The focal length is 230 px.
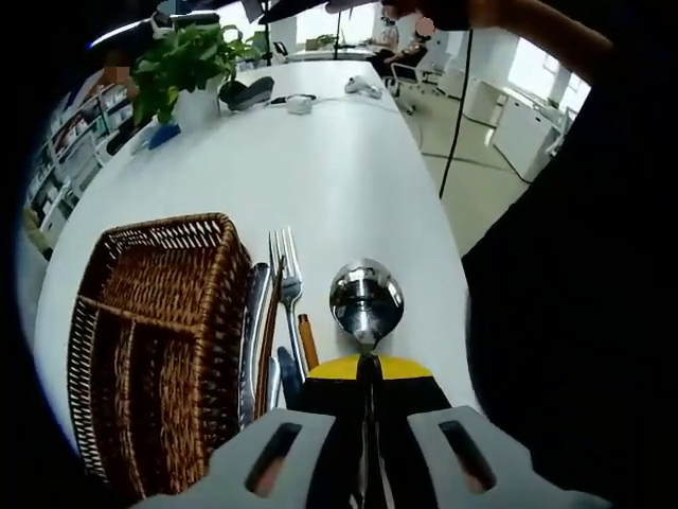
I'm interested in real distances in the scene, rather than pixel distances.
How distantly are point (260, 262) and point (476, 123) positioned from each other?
3459 millimetres

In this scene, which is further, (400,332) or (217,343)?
(400,332)

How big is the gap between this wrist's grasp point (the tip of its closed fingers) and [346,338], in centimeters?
4.2

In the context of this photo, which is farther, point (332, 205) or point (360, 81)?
point (360, 81)

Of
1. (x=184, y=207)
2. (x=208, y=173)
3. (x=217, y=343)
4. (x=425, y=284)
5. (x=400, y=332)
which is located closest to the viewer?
(x=217, y=343)

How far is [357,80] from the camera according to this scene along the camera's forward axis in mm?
478

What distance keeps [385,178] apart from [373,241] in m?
0.11

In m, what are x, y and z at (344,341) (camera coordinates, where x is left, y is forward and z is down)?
(0.012, 0.163, 0.061)

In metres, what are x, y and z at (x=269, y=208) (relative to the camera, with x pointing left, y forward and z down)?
(0.102, 0.233, -0.060)

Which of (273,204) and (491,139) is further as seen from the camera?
(491,139)

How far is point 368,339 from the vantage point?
4.82 inches

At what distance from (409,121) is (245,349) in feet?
8.51

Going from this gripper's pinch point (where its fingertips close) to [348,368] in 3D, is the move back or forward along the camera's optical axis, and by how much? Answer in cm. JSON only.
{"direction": "back", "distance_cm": 3.1}

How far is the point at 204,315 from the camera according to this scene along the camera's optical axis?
11.2 cm

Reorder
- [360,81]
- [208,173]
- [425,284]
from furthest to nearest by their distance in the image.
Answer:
1. [360,81]
2. [208,173]
3. [425,284]

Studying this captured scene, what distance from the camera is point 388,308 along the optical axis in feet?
0.43

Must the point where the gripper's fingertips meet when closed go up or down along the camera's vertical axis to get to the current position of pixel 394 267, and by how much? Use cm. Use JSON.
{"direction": "up", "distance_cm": 4.5}

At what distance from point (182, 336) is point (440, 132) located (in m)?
2.58

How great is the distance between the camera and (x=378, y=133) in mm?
352

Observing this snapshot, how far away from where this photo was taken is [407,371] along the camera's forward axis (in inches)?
3.43

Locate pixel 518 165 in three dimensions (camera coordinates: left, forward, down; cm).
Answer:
(-163.1, 172.4, -98.2)

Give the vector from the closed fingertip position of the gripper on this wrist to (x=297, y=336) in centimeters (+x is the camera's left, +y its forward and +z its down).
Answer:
(4.6, 3.7, 0.8)

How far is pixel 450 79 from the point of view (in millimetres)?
2607

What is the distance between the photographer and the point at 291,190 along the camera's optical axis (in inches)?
9.86

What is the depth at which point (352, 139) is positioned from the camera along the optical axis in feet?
1.08

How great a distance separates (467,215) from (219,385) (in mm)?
1501

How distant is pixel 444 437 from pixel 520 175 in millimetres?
2509
